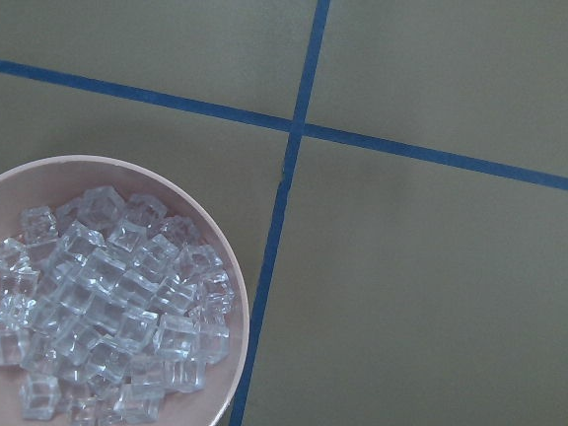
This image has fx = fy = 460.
the ice at [39, 393] aperture needed: 0.03 meters.
range to the ice at [39, 393]: 0.32 meters.
